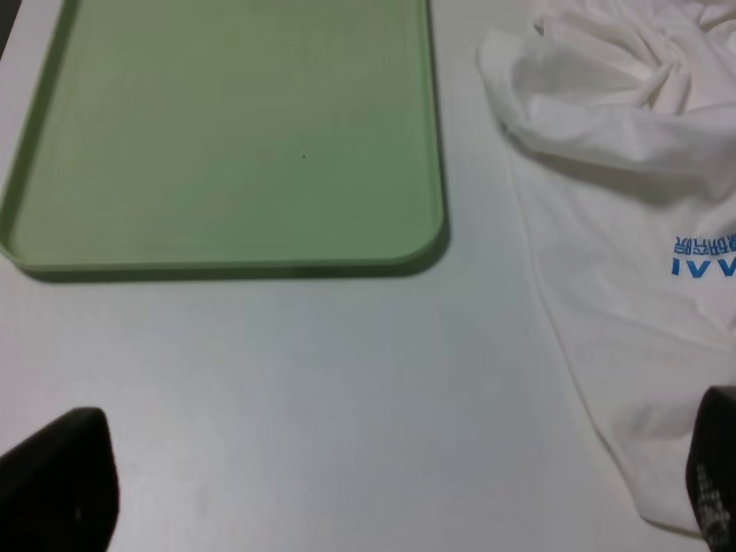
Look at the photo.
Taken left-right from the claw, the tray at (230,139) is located 9.3 cm left.
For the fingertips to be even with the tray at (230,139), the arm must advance 34.7 cm.
